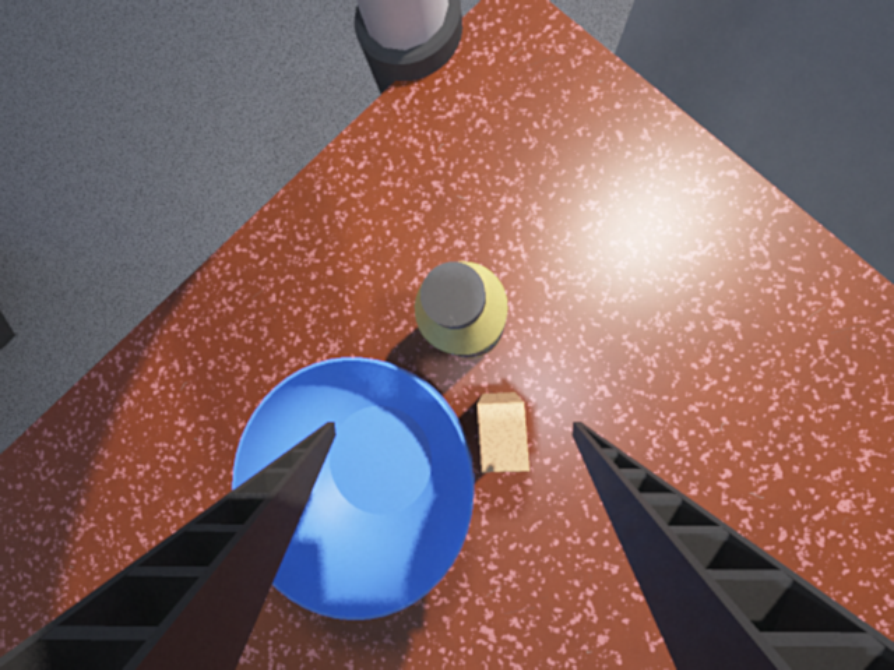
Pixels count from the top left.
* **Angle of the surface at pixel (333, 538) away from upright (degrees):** 44°
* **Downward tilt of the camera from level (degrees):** 80°
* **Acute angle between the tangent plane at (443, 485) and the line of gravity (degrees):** 50°
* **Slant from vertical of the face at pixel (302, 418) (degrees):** 39°
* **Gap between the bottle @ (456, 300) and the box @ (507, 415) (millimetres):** 28 mm
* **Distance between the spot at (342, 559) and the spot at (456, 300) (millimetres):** 206 mm
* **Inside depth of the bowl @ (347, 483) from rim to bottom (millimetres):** 59 mm
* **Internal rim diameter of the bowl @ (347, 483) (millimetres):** 149 mm
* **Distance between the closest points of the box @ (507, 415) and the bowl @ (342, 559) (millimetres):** 7 mm
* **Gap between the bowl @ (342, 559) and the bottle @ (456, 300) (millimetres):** 23 mm
